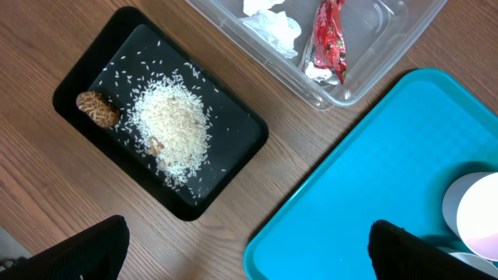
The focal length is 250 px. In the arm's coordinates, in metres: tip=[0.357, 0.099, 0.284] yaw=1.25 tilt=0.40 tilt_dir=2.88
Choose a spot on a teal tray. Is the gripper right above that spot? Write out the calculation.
Teal tray: at (422, 141)
Where the gripper would land: (253, 152)
Error right in the image ≈ 0.250 m
Error up in the image ≈ 0.020 m
Image right, in the arm's axes = (cos(yaw), sin(yaw)) = (cos(1.25), sin(1.25)) = (0.315, 0.949)
Image up, in the arm's axes = (-sin(yaw), cos(yaw)) = (-0.949, 0.315)
Move = error right · image right + error up · image up = 0.250 · (0.315, 0.949) + 0.020 · (-0.949, 0.315) = (0.060, 0.244) m
New position = tip + move = (0.357, 0.099) + (0.060, 0.244) = (0.417, 0.343) m
Length of the move = √(0.060² + 0.244²) = 0.251 m
Lined up (within 0.02 m)? 0.251 ≥ 0.02, so no
